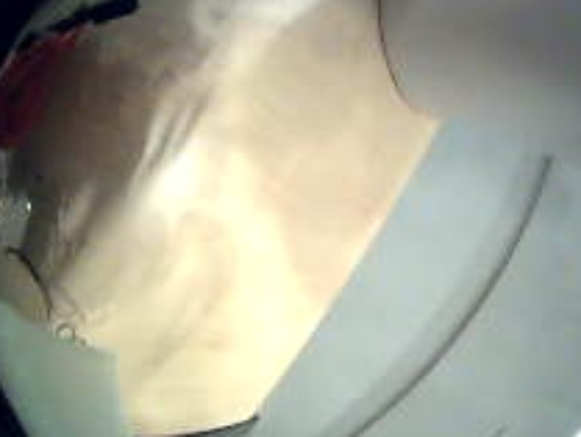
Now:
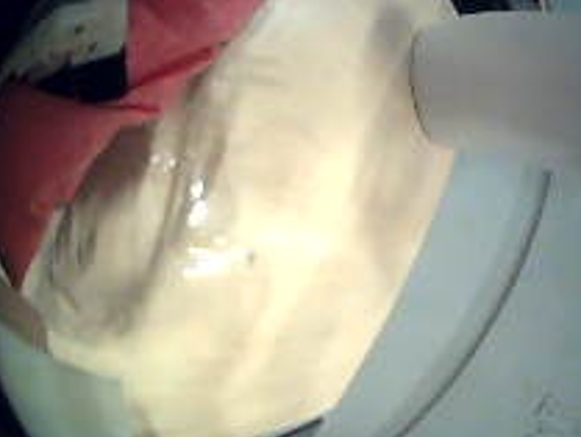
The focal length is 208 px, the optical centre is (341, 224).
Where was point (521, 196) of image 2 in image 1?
[503, 211]
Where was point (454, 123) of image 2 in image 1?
[437, 58]
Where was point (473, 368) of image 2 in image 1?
[423, 390]
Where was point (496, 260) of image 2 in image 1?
[464, 276]
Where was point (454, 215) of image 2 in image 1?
[425, 220]
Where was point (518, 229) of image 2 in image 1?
[494, 246]
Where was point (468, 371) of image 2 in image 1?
[416, 392]
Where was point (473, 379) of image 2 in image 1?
[421, 402]
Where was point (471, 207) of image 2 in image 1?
[445, 214]
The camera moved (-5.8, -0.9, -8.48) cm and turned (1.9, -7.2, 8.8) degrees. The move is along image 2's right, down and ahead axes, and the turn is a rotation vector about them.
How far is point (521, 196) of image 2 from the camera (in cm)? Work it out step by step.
Same point in image 1: (503, 211)
Lens distortion: too large to triangulate
Depth ≈ 54.6 cm
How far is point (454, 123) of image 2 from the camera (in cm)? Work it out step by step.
Same point in image 1: (437, 58)
Lens distortion: too large to triangulate
Depth ≈ 18.4 cm
